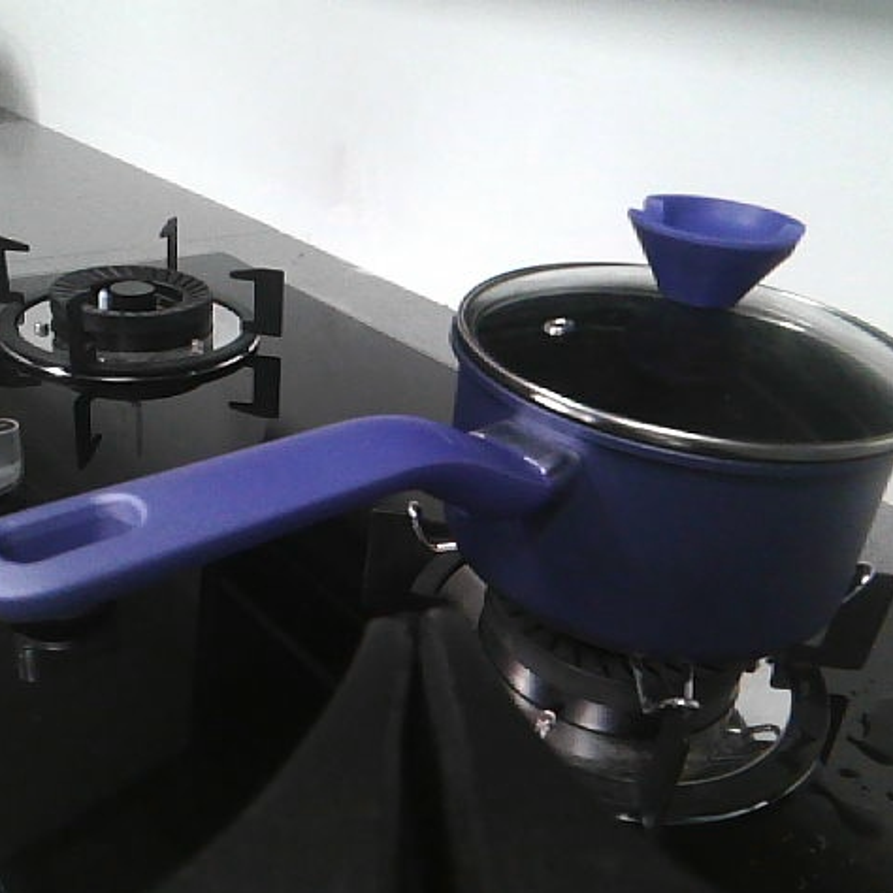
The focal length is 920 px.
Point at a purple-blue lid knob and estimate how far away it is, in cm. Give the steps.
Location: (709, 245)
Opposite edges: (641, 244), (781, 261)
Apparent size = sqrt((781 - 641)**2 + (261 - 244)**2) = 141 px
Actual size ~ 4.5 cm
Depth = focal length * actual size / apparent size = 920 * 4.5 / 141 = 29.4 cm
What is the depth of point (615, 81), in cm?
61.4
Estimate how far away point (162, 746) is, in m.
0.333
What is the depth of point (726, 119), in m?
0.568
